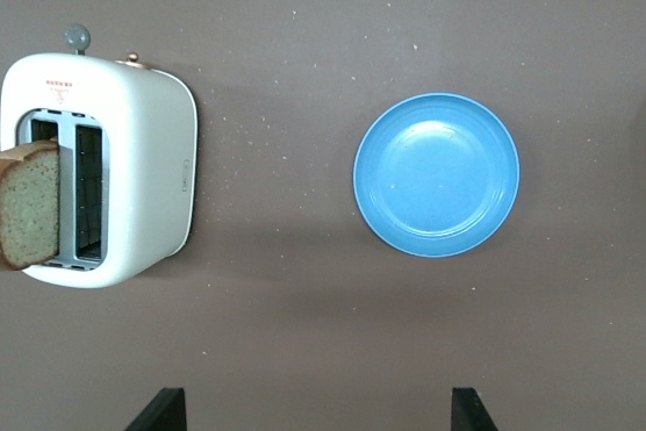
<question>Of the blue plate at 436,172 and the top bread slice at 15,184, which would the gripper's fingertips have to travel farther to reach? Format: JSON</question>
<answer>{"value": "blue plate"}</answer>
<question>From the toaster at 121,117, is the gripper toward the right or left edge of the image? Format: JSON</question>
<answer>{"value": "right"}</answer>
